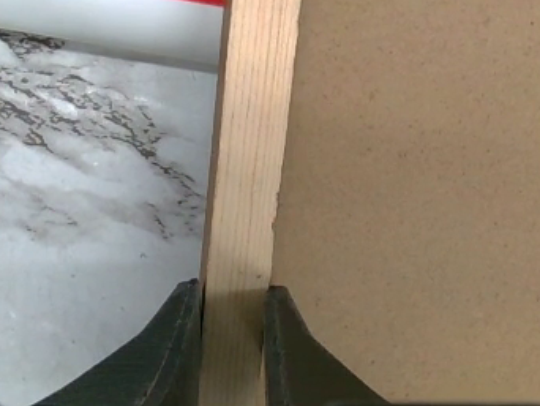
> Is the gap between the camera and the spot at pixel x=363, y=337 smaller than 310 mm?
Yes.
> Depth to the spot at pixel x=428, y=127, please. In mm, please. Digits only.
162
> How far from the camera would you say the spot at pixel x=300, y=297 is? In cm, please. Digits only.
16.3
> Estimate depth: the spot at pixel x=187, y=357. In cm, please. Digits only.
10.1
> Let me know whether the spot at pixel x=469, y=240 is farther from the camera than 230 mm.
No.
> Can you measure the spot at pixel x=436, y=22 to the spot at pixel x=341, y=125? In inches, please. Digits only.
1.4
